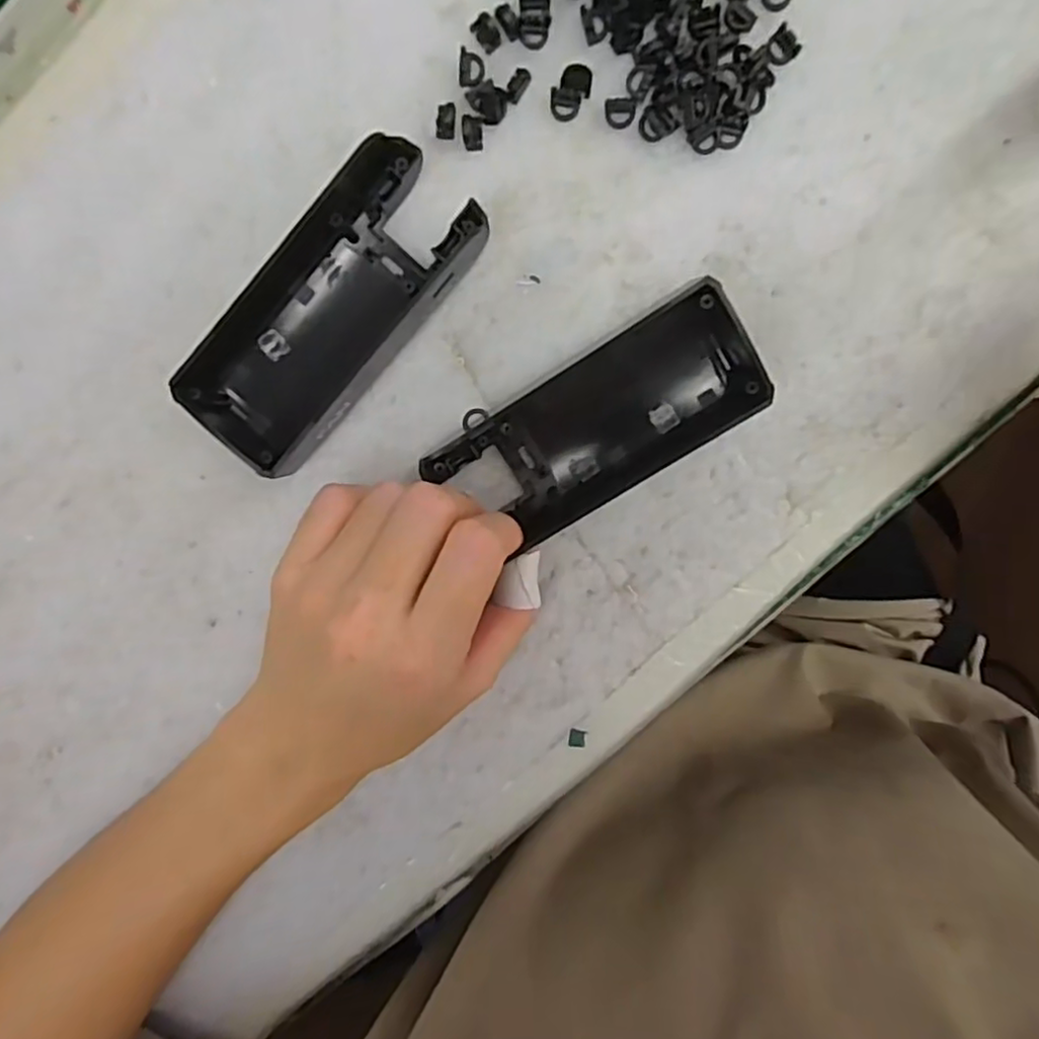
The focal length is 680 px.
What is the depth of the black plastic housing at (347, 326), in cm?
22.2
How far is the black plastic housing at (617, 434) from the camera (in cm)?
22.3
